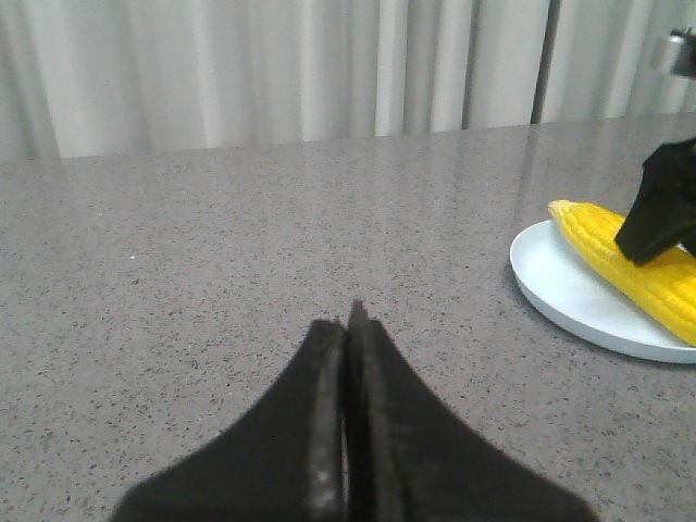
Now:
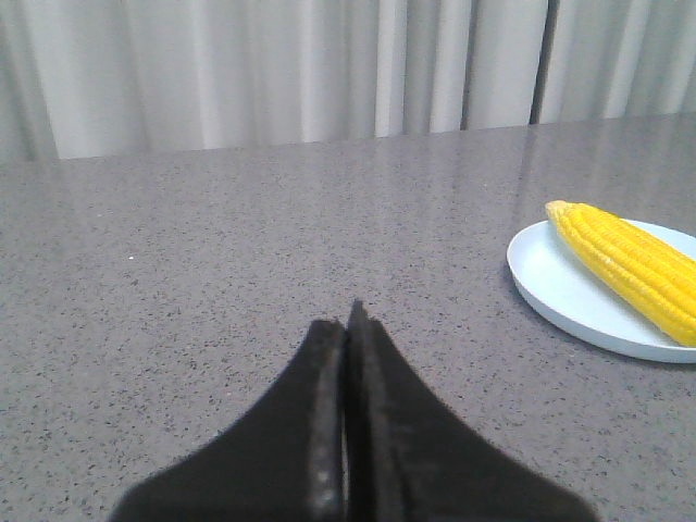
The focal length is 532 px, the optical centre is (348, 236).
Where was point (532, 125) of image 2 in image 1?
[533, 124]
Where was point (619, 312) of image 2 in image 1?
[622, 312]
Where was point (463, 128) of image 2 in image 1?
[464, 127]
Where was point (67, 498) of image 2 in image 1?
[68, 498]
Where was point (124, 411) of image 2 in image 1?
[125, 411]
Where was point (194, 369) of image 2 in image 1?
[195, 368]
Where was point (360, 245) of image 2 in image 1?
[362, 244]
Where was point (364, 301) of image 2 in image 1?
[366, 301]
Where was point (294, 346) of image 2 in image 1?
[295, 345]
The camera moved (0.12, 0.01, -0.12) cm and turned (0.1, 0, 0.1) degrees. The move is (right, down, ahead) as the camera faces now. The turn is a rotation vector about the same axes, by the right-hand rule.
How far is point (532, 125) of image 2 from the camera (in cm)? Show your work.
In image 1: (533, 124)
Lens distortion: small
Corrected for the turn = (533, 124) rotated by (-0.1, 0, -0.1) degrees = (533, 125)
Parallax in x = 533 - 532 = 1 px, too small to triangulate
Depth ≈ 81.9 cm
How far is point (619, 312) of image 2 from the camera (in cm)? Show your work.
In image 1: (622, 312)
Lens distortion: small
Corrected for the turn = (622, 312) rotated by (-0.1, 0, -0.1) degrees = (622, 312)
Parallax in x = 622 - 619 = 3 px, too small to triangulate
Depth ≈ 39.4 cm
